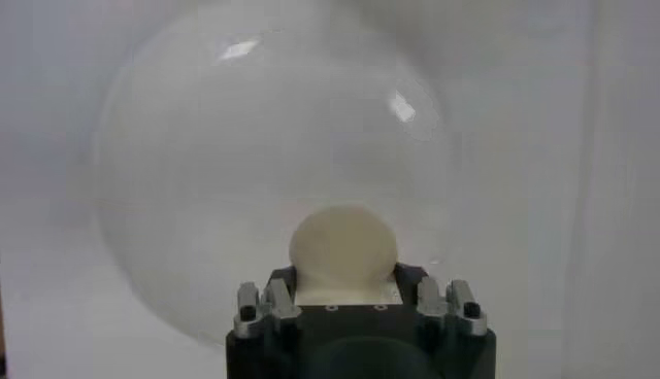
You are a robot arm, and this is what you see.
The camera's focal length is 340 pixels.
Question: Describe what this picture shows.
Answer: A black gripper with silver metal parts is at the bottom of the view, with a rounded cream-colored object at its center and a large, clear, round object behind it against a pale surface.

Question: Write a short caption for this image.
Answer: A robotic gripper in front of a large transparent round object.

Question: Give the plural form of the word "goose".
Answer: Geese

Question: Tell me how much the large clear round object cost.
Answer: I can't tell its price from the photo.

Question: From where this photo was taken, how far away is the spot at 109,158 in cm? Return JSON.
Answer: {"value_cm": 26.4}

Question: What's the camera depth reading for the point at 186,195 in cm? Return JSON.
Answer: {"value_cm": 29.2}

